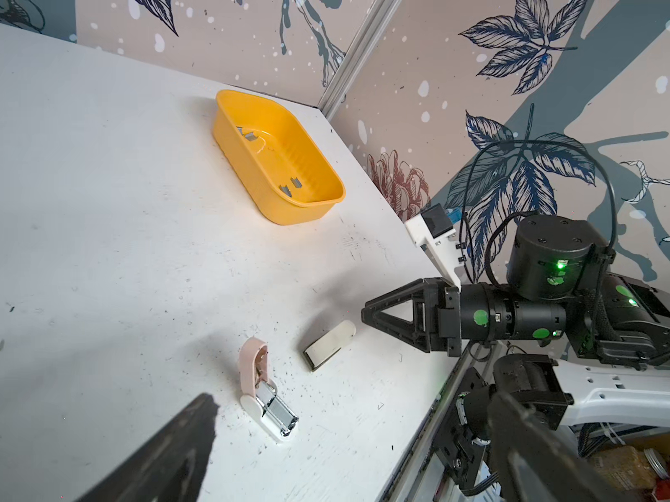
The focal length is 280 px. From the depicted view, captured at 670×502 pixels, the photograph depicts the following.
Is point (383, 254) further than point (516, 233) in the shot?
Yes

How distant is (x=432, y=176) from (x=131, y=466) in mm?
739

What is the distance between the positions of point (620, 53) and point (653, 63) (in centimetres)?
4.7

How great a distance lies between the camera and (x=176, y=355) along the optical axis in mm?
283

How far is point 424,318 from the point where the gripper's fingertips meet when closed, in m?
0.23

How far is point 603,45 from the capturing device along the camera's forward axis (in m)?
0.45

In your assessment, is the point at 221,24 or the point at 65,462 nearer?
the point at 65,462

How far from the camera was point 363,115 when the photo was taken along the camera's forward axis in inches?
31.77

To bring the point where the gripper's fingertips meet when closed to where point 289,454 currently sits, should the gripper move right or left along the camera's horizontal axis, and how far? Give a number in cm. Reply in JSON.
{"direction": "left", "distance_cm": 4.9}

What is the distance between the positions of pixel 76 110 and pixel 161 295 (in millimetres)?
267

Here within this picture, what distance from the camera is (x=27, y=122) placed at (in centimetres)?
33.2

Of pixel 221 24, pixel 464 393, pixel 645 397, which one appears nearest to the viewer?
pixel 645 397

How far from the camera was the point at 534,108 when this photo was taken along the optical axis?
535 mm

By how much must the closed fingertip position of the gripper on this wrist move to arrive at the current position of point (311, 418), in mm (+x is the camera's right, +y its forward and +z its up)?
(-30, 224, -124)

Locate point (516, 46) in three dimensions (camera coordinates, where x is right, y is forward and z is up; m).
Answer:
(0.362, 0.532, 0.380)

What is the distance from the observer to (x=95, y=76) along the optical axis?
42.7 centimetres

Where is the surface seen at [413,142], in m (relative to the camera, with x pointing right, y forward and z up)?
(0.205, 0.722, 0.266)

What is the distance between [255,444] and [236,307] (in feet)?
0.45

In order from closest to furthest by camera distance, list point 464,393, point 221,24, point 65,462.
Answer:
1. point 65,462
2. point 464,393
3. point 221,24

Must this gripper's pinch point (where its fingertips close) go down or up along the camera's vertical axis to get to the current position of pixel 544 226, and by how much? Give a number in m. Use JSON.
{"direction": "up", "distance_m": 0.069}

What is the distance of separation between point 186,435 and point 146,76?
1.934ft

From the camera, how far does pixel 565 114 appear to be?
0.51 m

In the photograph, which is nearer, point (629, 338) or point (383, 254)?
point (629, 338)

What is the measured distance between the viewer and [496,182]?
0.61 metres

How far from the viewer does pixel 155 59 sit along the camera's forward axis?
540mm

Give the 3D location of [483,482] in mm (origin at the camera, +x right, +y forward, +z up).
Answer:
(176, 329, -255)

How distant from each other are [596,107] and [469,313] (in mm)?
487
